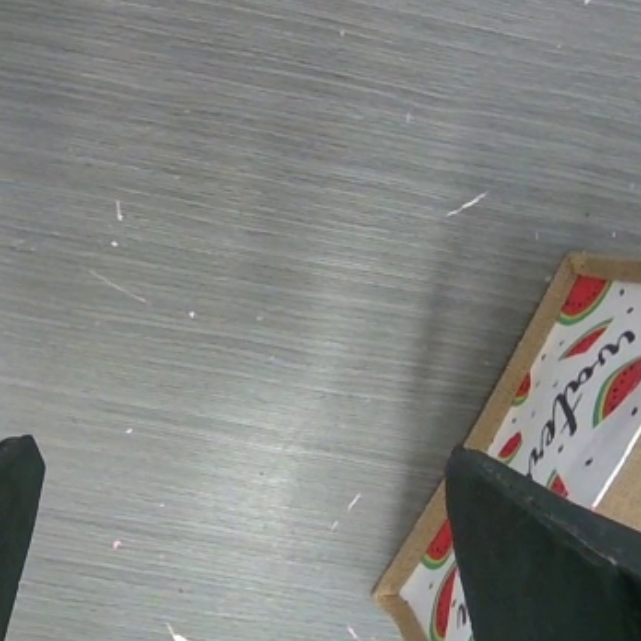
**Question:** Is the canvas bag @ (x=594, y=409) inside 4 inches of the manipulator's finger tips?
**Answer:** No.

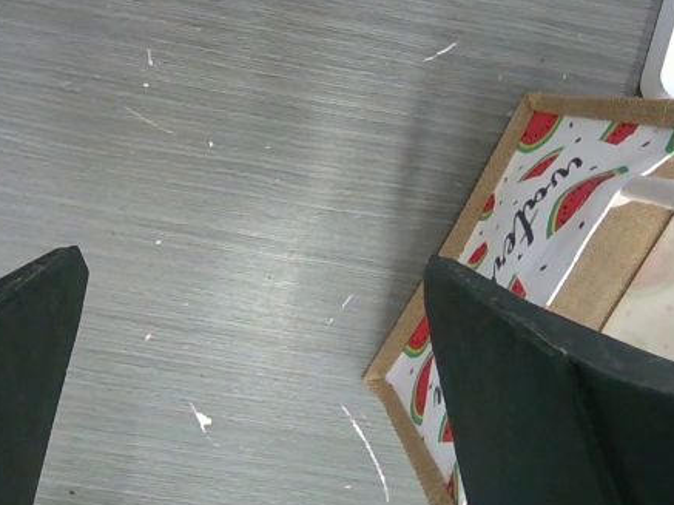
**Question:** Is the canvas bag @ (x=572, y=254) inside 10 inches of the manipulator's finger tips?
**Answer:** Yes.

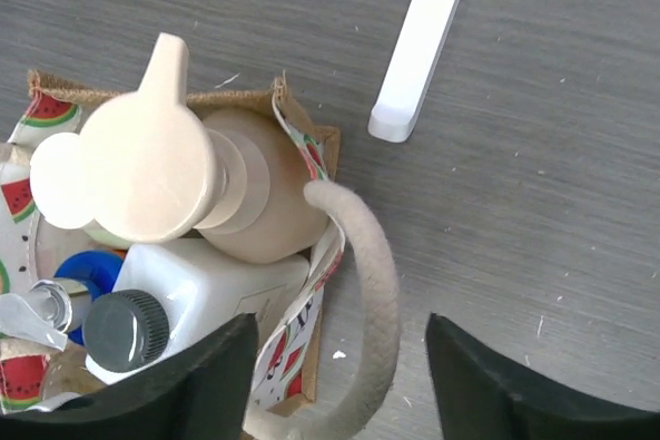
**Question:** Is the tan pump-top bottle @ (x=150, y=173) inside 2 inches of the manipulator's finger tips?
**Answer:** No.

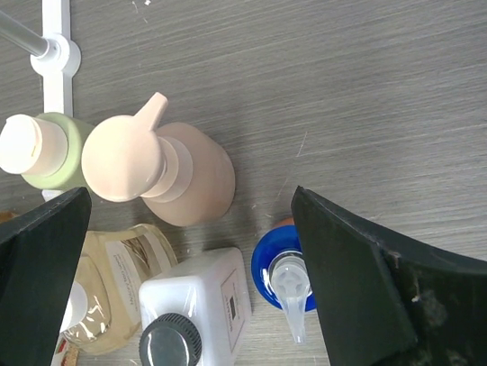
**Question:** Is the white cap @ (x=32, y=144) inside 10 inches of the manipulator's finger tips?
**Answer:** Yes.

